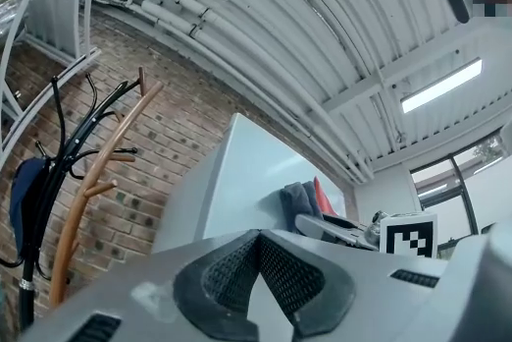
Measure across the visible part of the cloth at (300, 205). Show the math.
True size ≈ 5.4 cm
Endpoints: (284, 210), (316, 202)
Size in the image = √((316 - 284)² + (210 - 202)²) = 33 px
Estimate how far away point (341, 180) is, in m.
2.345
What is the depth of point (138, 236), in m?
0.503
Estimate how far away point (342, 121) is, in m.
1.891
